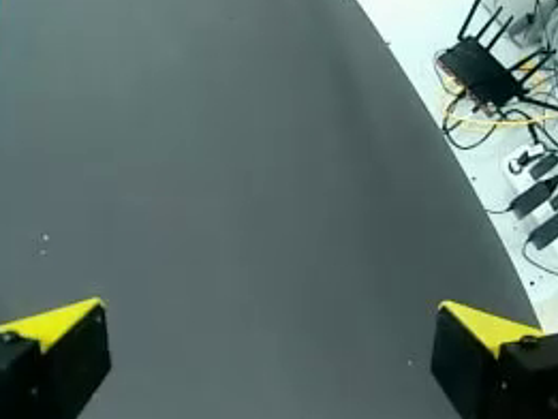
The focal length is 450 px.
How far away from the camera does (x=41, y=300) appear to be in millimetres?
363

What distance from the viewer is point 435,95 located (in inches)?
40.33

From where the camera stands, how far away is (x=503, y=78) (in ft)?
3.180

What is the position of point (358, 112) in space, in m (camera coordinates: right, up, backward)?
(0.064, 0.078, -0.354)

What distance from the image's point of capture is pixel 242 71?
0.384 meters

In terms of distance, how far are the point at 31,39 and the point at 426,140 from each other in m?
0.458

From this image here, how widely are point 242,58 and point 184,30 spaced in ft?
0.245

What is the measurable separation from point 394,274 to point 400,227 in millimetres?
35

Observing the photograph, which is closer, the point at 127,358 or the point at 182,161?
the point at 127,358

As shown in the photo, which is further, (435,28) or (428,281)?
(435,28)

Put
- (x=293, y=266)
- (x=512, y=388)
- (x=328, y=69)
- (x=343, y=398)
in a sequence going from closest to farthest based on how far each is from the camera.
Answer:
1. (x=512, y=388)
2. (x=343, y=398)
3. (x=293, y=266)
4. (x=328, y=69)

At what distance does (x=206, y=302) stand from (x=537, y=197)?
0.813 metres

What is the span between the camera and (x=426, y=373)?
29.4 centimetres

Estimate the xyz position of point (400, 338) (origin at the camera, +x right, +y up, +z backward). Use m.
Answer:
(0.086, -0.093, -0.304)

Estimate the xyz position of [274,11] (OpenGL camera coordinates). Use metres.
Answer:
(-0.003, 0.186, -0.397)

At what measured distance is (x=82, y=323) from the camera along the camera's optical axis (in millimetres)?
96

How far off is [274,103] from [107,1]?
9.98 inches

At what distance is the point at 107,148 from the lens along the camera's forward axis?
39.0 centimetres

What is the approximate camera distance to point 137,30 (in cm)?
42.3

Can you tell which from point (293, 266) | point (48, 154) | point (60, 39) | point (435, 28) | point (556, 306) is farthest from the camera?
point (435, 28)

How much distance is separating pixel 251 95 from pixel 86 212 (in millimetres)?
180

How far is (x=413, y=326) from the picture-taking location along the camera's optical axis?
30.4cm

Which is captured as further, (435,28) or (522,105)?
(435,28)
